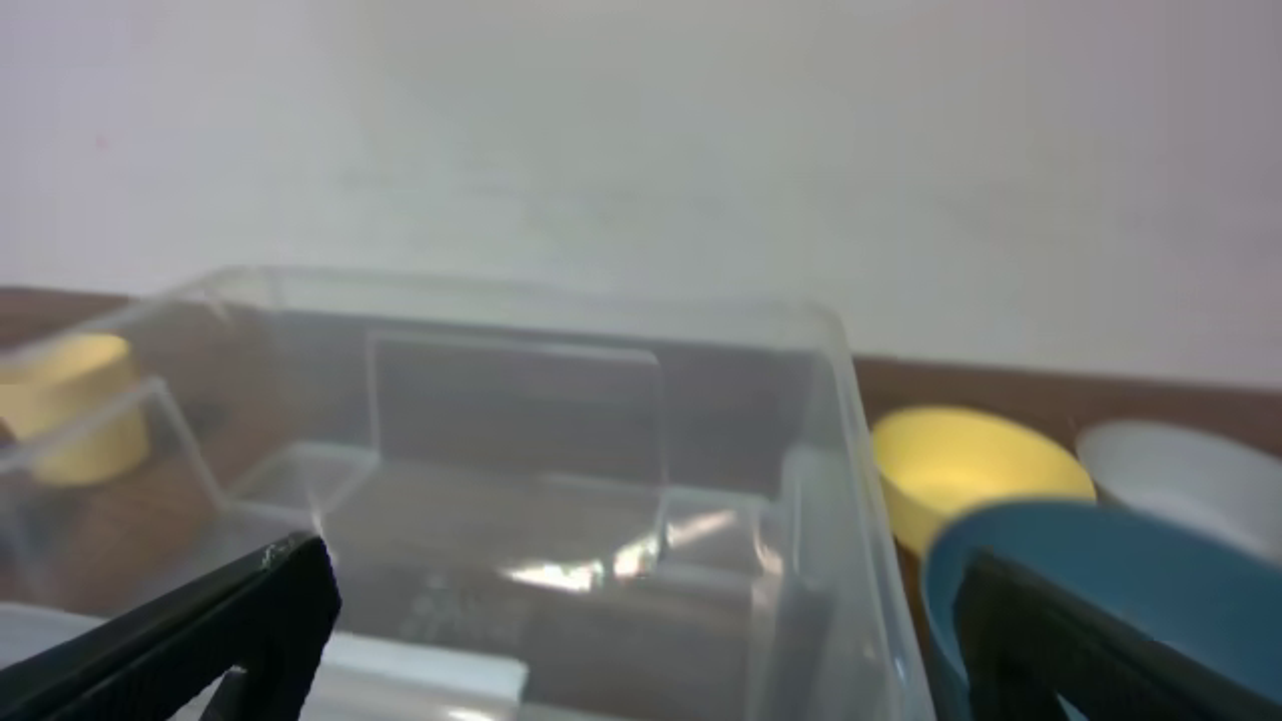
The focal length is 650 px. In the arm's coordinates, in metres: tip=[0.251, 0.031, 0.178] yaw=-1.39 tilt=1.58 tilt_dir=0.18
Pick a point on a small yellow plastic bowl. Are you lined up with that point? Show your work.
Small yellow plastic bowl: at (964, 461)
Going straight down, the gripper lands: below the image
Offset right in the image ≈ 0.211 m
Offset up in the image ≈ 0.299 m
Image right, in the arm's axes = (cos(yaw), sin(yaw)) = (cos(-1.39), sin(-1.39)) = (0.180, -0.984)
Image up, in the arm's axes = (-sin(yaw), cos(yaw)) = (0.984, 0.180)
Move = offset right × image right + offset up × image up = 0.211 × (0.180, -0.984) + 0.299 × (0.984, 0.180) = (0.332, -0.154) m
Target = tip + move = (0.251, 0.031) + (0.332, -0.154) = (0.583, -0.123) m
Length of the move = √(0.332² + (-0.154)²) = 0.366 m
Lined up (within 0.02 m)? 0.366 ≥ 0.02, so no
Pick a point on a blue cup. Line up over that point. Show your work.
Blue cup: at (1154, 573)
Going straight down, the gripper lands: below the image
Offset right in the image ≈ 0.234 m
Offset up in the image ≈ 0.162 m
Image right, in the arm's axes = (cos(yaw), sin(yaw)) = (cos(-1.39), sin(-1.39)) = (0.180, -0.984)
Image up, in the arm's axes = (-sin(yaw), cos(yaw)) = (0.984, 0.180)
Move = offset right × image right + offset up × image up = 0.234 × (0.180, -0.984) + 0.162 × (0.984, 0.180) = (0.202, -0.201) m
Target = tip + move = (0.251, 0.031) + (0.202, -0.201) = (0.453, -0.170) m
Length of the move = √(0.202² + (-0.201)²) = 0.285 m
Lined up before moving (within 0.02 m)? 0.285 ≥ 0.02, so no
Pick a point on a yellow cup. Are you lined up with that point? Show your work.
Yellow cup: at (61, 383)
Going straight down, the gripper lands: below the image
Offset right in the image ≈ -0.296 m
Offset up in the image ≈ 0.217 m
Image right, in the arm's axes = (cos(yaw), sin(yaw)) = (cos(-1.39), sin(-1.39)) = (0.180, -0.984)
Image up, in the arm's axes = (-sin(yaw), cos(yaw)) = (0.984, 0.180)
Move = offset right × image right + offset up × image up = -0.296 × (0.180, -0.984) + 0.217 × (0.984, 0.180) = (0.160, 0.330) m
Target = tip + move = (0.251, 0.031) + (0.160, 0.330) = (0.411, 0.361) m
Length of the move = √(0.160² + 0.330²) = 0.367 m
Lined up (within 0.02 m)? 0.367 ≥ 0.02, so no
